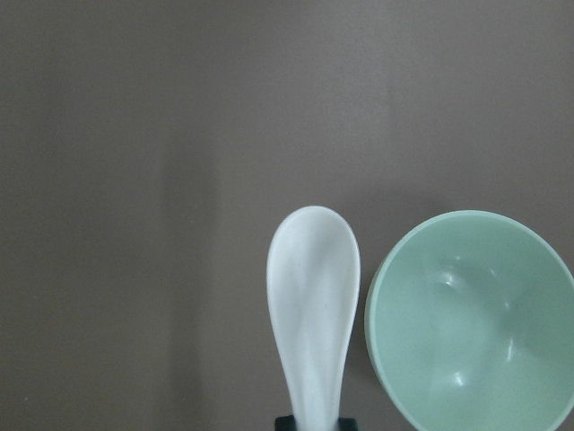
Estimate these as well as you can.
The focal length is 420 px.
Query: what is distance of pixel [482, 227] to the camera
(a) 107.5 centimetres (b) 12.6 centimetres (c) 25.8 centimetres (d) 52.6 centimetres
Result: (c)
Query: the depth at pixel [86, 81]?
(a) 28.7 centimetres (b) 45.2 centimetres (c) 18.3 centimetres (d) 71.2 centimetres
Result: (a)
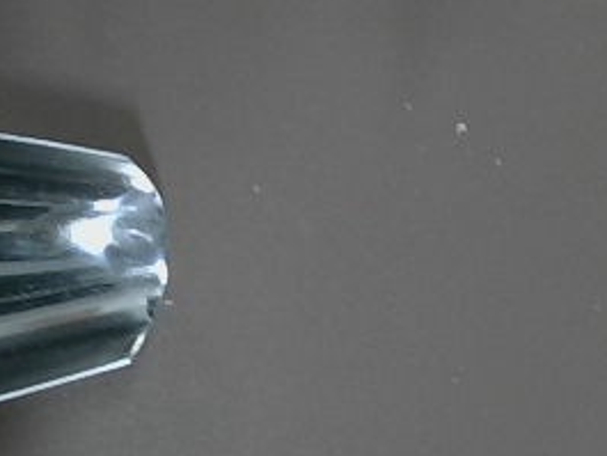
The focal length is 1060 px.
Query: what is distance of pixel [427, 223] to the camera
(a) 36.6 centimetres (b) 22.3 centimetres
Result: (a)
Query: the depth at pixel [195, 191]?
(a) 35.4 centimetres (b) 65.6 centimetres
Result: (a)
